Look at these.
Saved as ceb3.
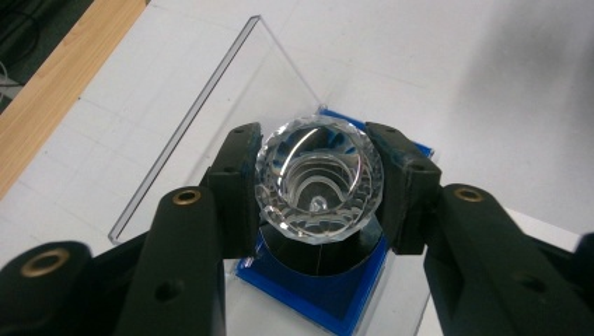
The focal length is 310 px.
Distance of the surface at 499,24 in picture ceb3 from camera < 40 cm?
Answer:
Yes
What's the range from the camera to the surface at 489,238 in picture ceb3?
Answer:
It's roughly 6.4 cm from the lens.
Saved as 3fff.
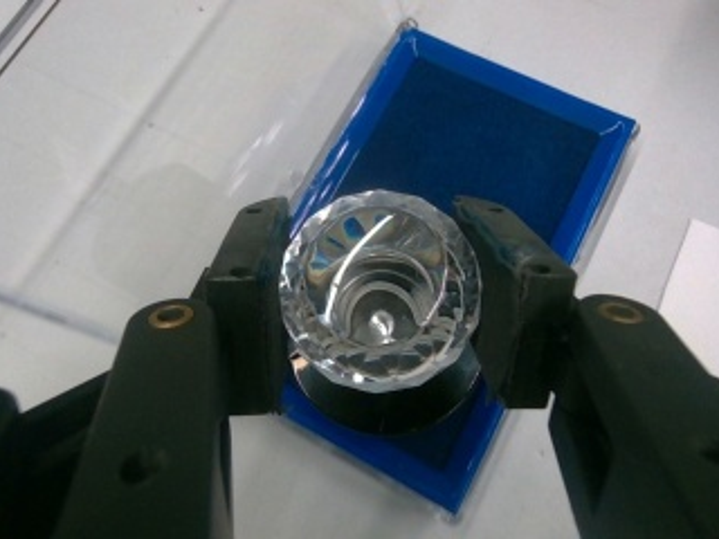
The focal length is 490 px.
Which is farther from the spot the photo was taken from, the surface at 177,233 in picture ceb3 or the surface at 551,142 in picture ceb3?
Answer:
I think the surface at 551,142 in picture ceb3.
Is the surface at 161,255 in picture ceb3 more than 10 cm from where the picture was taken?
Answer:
No
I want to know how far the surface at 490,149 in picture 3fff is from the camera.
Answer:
That's 15.8 cm.
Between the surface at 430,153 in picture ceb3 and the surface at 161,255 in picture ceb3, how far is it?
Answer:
Roughly 18.8 cm in a straight line.
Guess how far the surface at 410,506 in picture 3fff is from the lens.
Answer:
Its depth is about 14.5 cm.
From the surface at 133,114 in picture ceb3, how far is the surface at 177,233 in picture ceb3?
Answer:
approx 24.6 cm
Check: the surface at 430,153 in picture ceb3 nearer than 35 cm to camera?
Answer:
Yes
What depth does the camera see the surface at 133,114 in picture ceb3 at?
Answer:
27.1 cm from the camera.
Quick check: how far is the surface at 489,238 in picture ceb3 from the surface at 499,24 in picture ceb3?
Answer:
It's about 25.5 cm.
